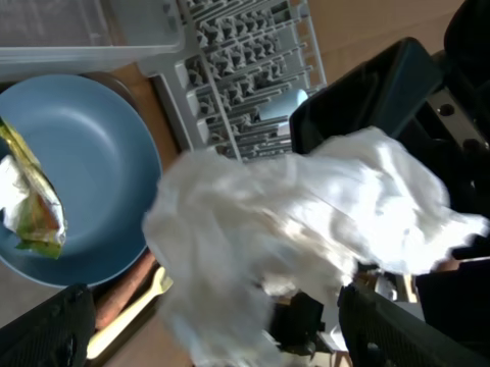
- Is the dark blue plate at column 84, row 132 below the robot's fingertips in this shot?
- No
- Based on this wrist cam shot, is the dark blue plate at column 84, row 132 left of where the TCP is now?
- Yes
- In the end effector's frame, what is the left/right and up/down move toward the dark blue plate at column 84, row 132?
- Left 0.144 metres, then down 0.037 metres
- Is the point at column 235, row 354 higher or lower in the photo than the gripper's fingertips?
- Lower
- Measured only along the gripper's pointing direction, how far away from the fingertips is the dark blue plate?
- 0.281 metres
